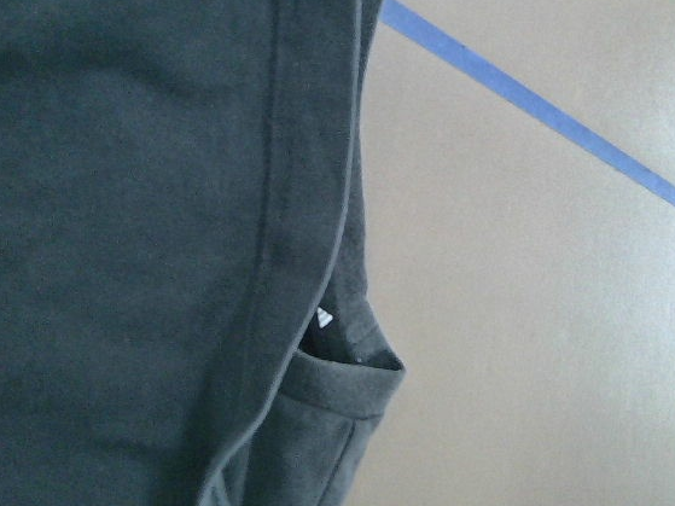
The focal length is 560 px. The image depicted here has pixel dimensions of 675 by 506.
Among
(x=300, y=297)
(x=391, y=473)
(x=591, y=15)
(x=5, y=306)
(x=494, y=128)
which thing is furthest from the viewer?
(x=591, y=15)

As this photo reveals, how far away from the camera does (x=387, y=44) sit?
19.7 centimetres

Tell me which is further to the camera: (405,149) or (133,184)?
(405,149)

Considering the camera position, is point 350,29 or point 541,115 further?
point 541,115

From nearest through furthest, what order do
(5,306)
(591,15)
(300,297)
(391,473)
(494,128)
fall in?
(5,306) → (300,297) → (391,473) → (494,128) → (591,15)

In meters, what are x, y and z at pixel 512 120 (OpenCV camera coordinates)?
(0.073, -0.055, 0.233)

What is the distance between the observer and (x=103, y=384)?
13.2 centimetres

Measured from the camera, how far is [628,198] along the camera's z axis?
0.282 m

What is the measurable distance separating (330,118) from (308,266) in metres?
0.042

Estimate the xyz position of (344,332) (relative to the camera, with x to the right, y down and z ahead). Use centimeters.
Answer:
(0.2, 2.6, 17.8)

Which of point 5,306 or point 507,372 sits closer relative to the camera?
point 5,306

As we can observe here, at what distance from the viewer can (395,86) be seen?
0.199 meters

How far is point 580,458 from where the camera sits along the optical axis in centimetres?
26.3

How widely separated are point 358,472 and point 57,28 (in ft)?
0.520

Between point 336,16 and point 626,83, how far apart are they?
0.190m

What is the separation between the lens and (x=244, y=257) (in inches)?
6.00

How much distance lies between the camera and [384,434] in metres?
0.198

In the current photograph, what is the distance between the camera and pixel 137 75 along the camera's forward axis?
5.36 inches

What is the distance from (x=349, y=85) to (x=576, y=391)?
186 mm

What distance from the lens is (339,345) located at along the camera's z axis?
0.178 m

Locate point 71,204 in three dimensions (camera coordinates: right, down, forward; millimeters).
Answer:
(-62, -11, 132)

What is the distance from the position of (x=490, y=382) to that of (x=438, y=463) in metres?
0.040

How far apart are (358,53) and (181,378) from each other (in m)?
0.103
